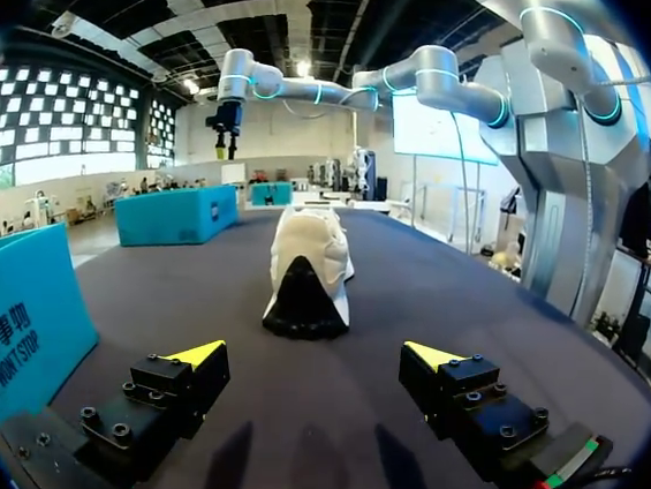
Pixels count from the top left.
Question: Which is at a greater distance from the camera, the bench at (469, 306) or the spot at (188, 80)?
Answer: The spot at (188, 80)

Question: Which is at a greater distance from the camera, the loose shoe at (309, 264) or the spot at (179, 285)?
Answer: The spot at (179, 285)

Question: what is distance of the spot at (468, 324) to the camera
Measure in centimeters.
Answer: 24.7 centimeters

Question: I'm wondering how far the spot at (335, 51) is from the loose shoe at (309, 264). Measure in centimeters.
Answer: 616.4 centimeters

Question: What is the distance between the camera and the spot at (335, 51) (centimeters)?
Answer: 437.8 centimeters

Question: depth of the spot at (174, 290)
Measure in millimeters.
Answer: 316 millimeters

